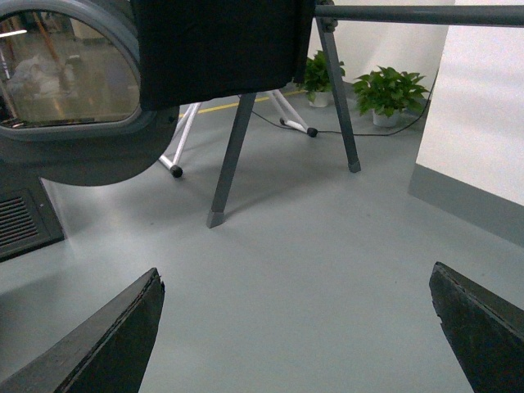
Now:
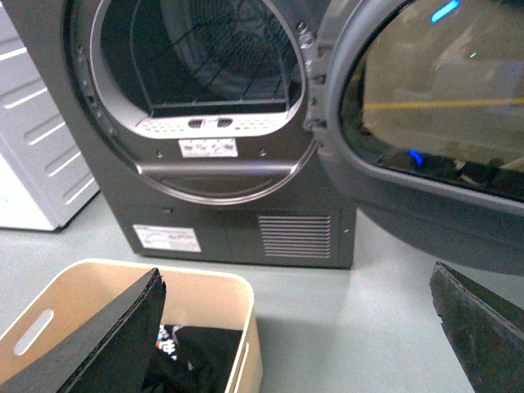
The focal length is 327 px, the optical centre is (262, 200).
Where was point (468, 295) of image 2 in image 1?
on the gripper
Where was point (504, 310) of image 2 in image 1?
on the gripper
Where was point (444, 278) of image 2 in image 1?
on the gripper
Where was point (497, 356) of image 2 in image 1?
on the gripper
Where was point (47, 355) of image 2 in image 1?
on the gripper
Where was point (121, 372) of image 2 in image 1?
on the gripper
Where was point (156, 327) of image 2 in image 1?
on the gripper
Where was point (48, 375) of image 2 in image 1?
on the gripper
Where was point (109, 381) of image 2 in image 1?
on the gripper
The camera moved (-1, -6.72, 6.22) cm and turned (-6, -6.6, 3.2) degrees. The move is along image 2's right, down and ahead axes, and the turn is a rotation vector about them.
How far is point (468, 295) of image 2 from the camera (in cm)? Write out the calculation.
Match in image 1: it moves with the camera, so can't triangulate
Depth by eye ≈ 8.1 cm
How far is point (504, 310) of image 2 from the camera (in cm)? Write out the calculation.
Match in image 1: it moves with the camera, so can't triangulate
Depth by eye ≈ 7.5 cm
